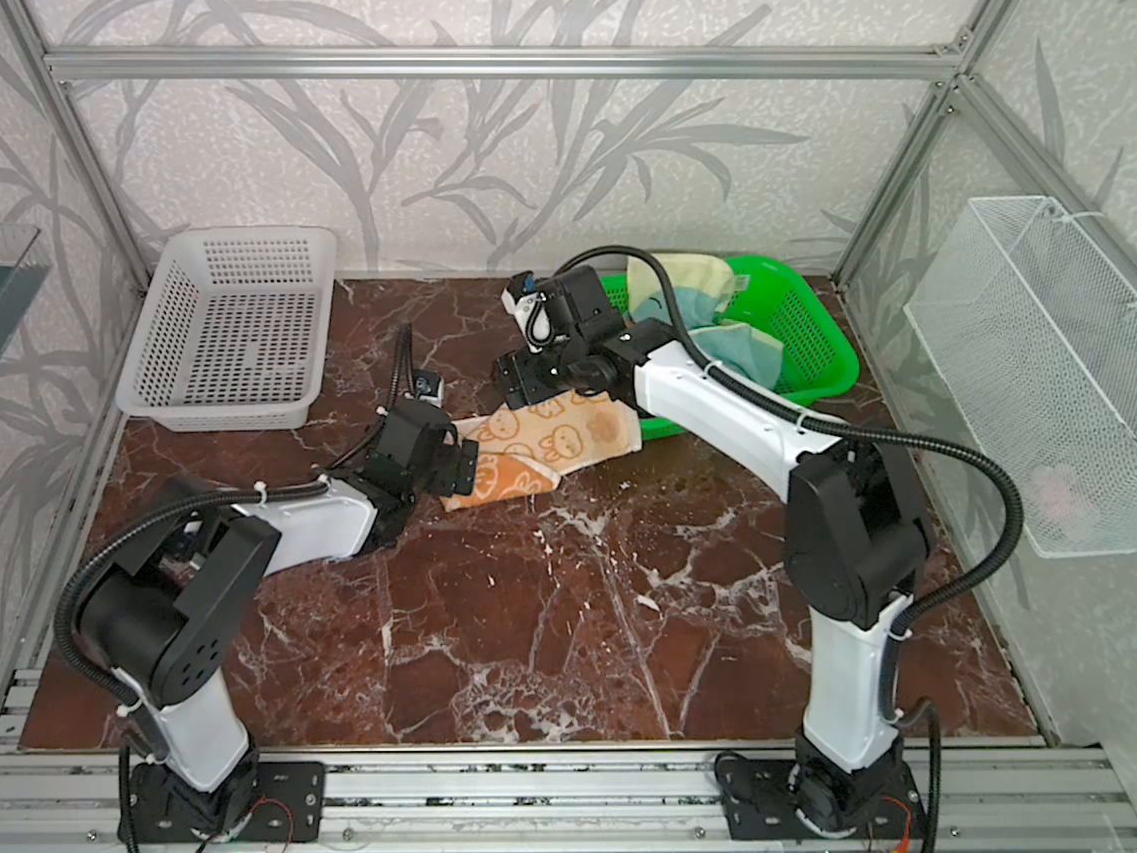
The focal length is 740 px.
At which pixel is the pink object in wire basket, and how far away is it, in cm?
(1056, 496), 76.9 cm
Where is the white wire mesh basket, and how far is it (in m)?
(1124, 449), 0.618 m
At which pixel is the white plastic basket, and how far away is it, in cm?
(234, 336), 115.6 cm
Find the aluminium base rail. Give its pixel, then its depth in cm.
(1020, 831), 74.6 cm
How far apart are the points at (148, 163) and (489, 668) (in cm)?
85.7
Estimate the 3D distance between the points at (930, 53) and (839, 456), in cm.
70.4
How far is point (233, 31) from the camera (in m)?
0.95
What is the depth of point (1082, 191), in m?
0.81
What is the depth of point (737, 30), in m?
0.96
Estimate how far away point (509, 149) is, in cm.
110.1
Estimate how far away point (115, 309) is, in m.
1.21
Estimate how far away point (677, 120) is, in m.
1.07
